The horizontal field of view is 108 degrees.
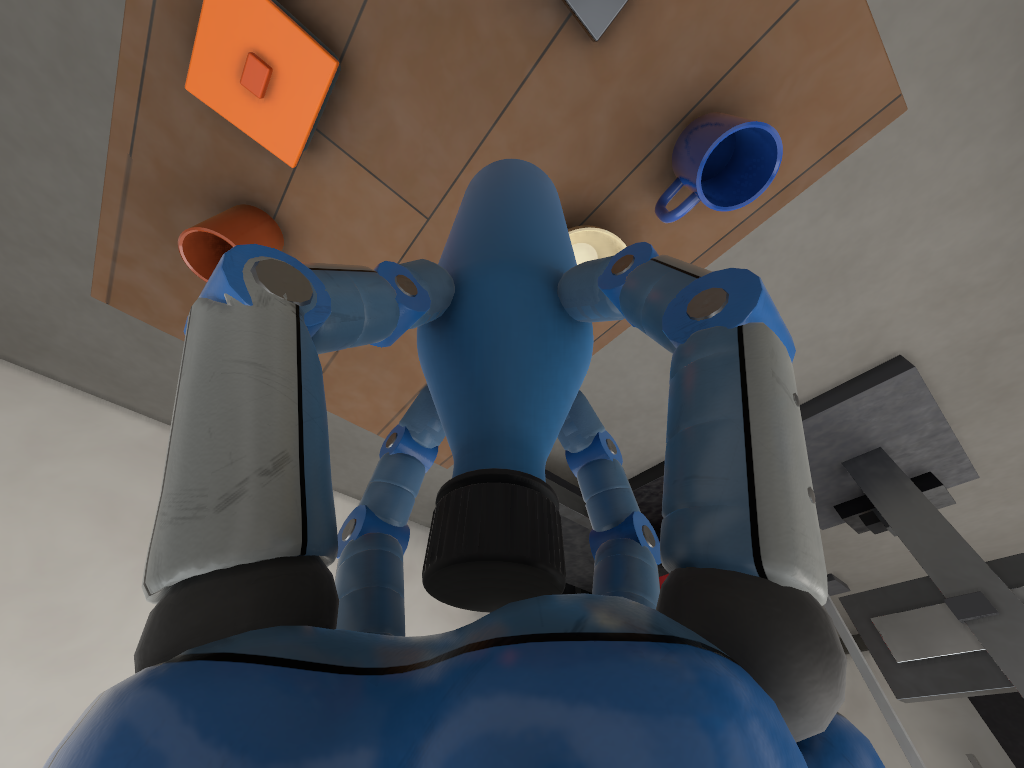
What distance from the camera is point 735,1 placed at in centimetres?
32.1

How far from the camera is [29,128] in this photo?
1055mm

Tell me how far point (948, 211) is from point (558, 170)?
1.522m

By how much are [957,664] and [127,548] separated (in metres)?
3.193

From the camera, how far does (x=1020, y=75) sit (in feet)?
3.091

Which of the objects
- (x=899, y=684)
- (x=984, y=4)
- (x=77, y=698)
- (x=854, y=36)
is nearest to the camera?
(x=854, y=36)

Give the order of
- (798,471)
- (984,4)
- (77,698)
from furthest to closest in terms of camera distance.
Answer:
(77,698), (984,4), (798,471)

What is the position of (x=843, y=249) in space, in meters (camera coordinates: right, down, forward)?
(1.094, -0.444, 1.240)

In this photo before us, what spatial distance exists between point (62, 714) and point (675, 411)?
2194 mm

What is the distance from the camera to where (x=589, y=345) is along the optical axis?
128 millimetres

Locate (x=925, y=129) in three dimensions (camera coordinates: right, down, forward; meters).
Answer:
(1.122, -0.690, 1.020)

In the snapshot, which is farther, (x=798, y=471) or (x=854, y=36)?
(x=854, y=36)

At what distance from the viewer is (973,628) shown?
1.322 metres

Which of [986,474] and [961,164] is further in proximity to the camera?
[986,474]

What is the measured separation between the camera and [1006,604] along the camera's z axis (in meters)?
1.295

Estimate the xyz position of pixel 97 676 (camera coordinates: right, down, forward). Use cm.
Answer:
(-145.8, 102.9, 132.2)

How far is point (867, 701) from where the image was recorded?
3631 mm

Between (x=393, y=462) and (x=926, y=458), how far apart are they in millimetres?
2685

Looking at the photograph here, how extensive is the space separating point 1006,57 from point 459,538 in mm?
1703

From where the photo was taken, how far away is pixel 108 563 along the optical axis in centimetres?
148.9

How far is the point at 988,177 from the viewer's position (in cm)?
109.3

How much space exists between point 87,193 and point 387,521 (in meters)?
1.767

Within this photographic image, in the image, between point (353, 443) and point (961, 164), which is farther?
point (353, 443)
